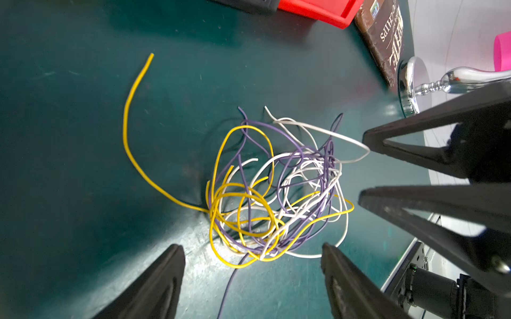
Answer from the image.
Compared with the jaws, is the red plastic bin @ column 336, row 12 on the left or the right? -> Right, no doubt.
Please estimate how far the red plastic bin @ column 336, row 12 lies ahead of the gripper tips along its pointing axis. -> Something like 17.9cm.
